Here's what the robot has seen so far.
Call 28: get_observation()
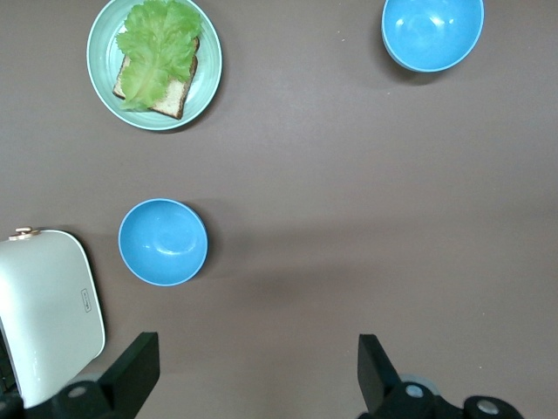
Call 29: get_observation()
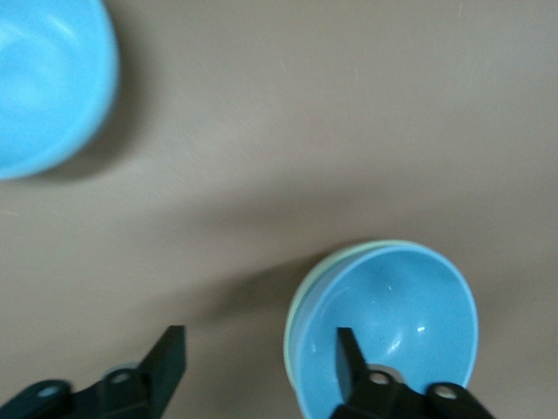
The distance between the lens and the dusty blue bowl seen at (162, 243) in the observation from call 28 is 0.55 metres.
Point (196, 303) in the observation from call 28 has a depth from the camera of 0.57 metres.
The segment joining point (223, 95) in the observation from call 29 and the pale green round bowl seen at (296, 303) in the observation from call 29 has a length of 0.16 metres.
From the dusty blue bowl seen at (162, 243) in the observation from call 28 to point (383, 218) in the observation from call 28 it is 0.36 metres.
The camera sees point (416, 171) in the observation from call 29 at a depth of 0.27 metres.
